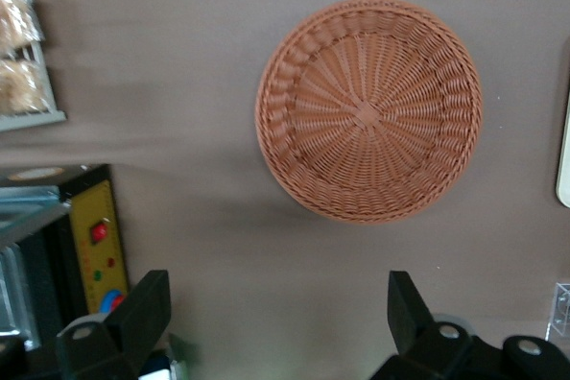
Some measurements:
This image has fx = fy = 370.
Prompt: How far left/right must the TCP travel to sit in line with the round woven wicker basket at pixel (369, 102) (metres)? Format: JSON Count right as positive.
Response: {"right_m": 0.099}

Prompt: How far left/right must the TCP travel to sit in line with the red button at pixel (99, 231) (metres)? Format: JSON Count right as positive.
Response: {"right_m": -0.275}

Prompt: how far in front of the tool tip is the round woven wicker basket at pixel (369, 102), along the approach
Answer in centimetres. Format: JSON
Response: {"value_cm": 37.8}

